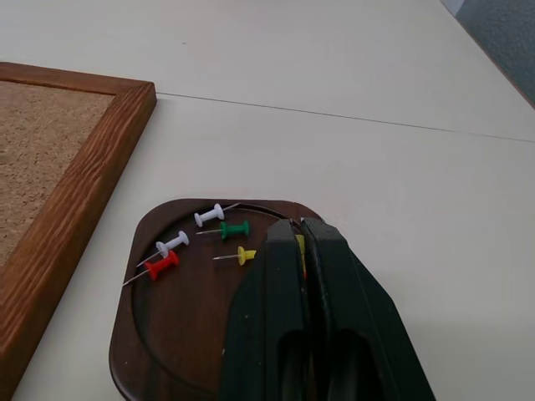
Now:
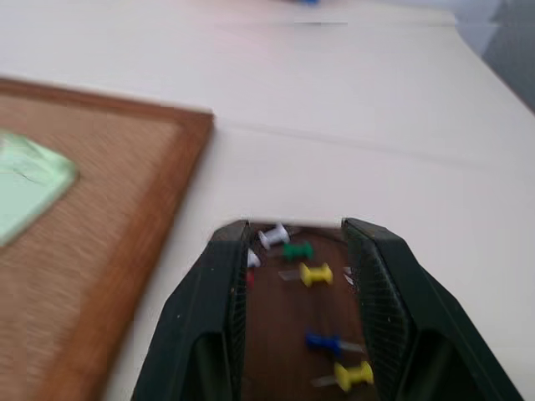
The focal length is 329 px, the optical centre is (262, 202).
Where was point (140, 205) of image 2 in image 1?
[59, 186]
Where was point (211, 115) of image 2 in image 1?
[151, 84]
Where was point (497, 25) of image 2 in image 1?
out of view
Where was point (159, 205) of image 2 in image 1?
[80, 186]
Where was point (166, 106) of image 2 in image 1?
[100, 76]
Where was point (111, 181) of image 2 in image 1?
[29, 162]
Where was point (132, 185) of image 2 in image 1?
[53, 164]
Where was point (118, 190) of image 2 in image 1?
[36, 170]
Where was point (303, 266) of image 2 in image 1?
[238, 244]
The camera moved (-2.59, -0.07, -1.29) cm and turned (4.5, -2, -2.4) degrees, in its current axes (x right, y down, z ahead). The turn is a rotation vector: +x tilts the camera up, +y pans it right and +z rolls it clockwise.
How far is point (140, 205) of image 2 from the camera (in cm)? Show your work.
Same point in image 1: (59, 186)
Lens distortion: small
Without the rotation = (59, 186) rotated by (-4.5, 2, 2.4) degrees = (75, 204)
Disparity in x = 75 - 140 = -65 px
Pixels from centre = 75 - 262 = -187 px
Depth = (focal length * move right - pixels from centre * move ahead) / disparity = (329 * (-2.59) - (-187) * (-1.29)) / (-65) = (-852.11 - 241.23) / (-65) = -1093.34 / (-65) = 16.8 cm
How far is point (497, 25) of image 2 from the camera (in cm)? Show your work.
Same point in image 1: out of view, so can't triangulate
Depth ≈ 52.6 cm
